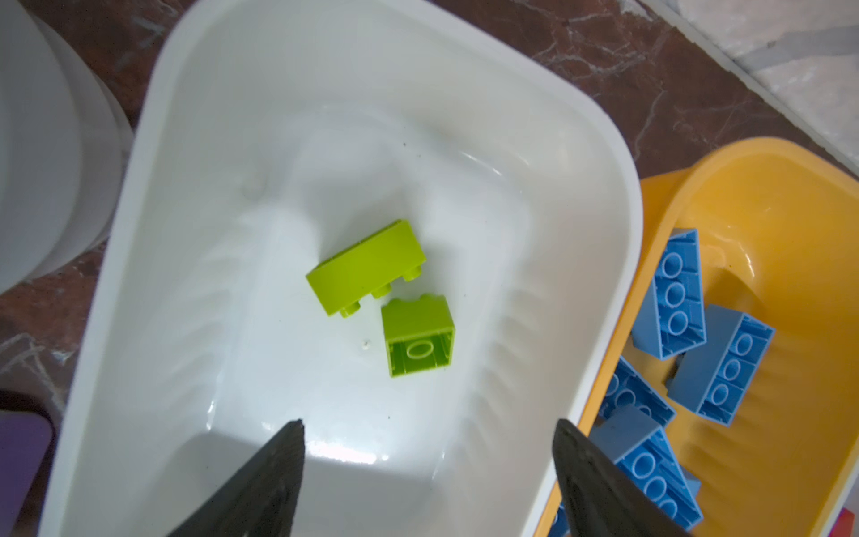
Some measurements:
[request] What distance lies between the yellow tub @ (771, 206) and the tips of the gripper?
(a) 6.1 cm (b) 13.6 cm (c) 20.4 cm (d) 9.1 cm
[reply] c
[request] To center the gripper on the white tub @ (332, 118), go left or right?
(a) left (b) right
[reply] a
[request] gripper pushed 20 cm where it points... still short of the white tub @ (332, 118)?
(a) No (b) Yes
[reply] a
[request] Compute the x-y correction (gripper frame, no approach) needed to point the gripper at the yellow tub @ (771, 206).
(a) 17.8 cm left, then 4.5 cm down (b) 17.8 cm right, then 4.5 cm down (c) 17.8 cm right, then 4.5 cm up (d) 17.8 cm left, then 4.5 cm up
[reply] c
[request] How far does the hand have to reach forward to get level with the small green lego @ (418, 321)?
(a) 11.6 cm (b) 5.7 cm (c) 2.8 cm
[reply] b
